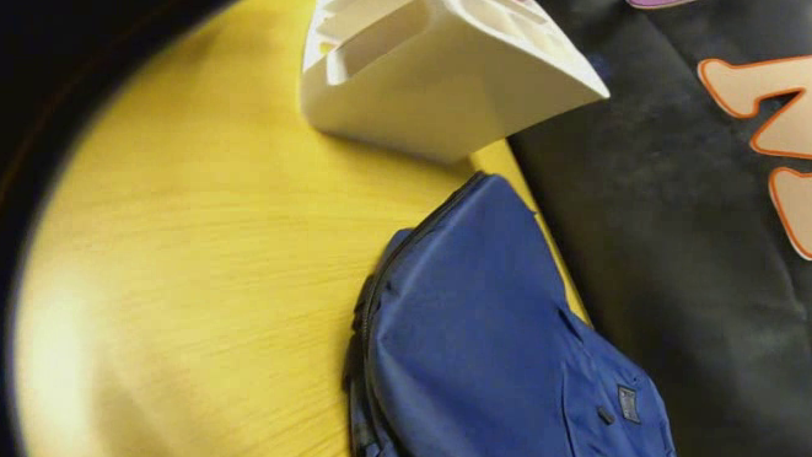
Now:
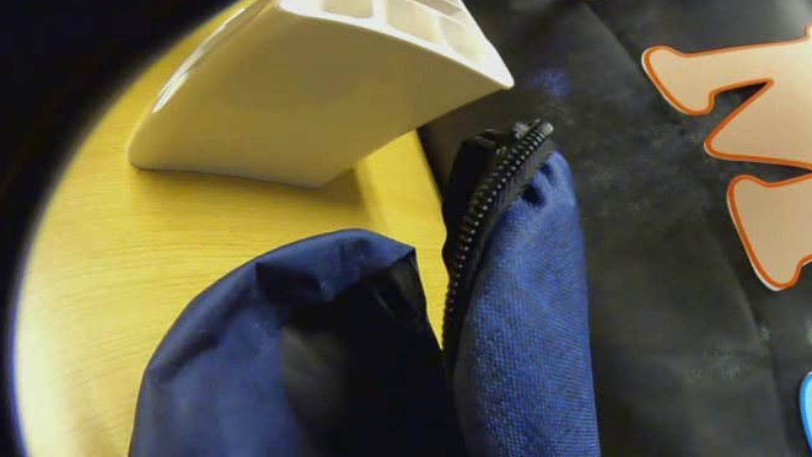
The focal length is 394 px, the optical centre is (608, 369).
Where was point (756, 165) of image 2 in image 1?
[792, 159]
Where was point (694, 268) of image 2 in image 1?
[743, 241]
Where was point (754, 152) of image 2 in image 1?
[791, 149]
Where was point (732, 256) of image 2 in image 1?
[773, 231]
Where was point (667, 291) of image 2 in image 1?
[721, 259]
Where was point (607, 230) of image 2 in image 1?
[672, 209]
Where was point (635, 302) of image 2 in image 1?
[695, 268]
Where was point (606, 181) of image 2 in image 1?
[671, 169]
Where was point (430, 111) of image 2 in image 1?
[545, 114]
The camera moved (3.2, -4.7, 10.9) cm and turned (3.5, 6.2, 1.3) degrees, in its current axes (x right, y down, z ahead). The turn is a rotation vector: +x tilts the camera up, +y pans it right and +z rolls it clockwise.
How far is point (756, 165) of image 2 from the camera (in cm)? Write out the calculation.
In image 1: (792, 159)
Lens distortion: too large to triangulate
Depth by eye: about 39.6 cm
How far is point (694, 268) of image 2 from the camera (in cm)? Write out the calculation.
In image 1: (743, 241)
Lens distortion: too large to triangulate
Depth by eye: about 45.4 cm
